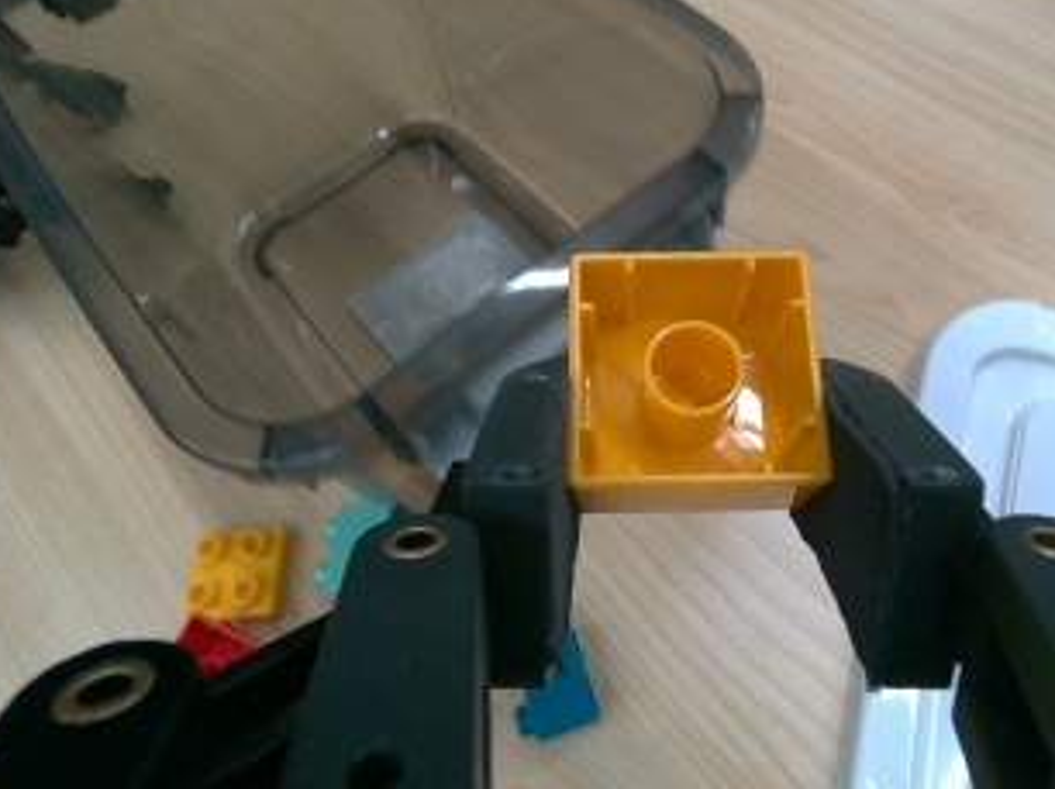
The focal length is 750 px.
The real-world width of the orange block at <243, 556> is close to 1.3 inches.
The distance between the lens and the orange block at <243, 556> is 10.2 inches.
